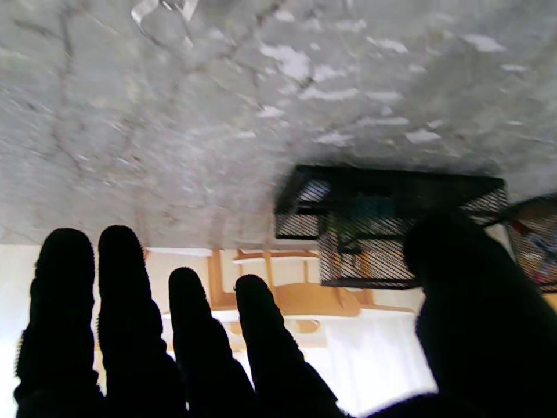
Q1. Check: the spot at 58,183 nearer than 23 centimeters to camera? Yes or no?
A1. no

Q2. Check: the spot at 33,241 nearer than 30 centimeters to camera? Yes or no?
A2. no

Q3. Check: the spot at 426,153 nearer than 18 centimeters to camera? Yes or no?
A3. no

Q4. Check: the spot at 532,19 nearer than 9.5 centimeters to camera? Yes or no?
A4. no

Q5. Check: the spot at 98,32 nearer than 6.3 centimeters to camera? Yes or no?
A5. no

Q6. Check: the spot at 194,262 nearer than 100 centimeters to camera? Yes or no?
A6. yes

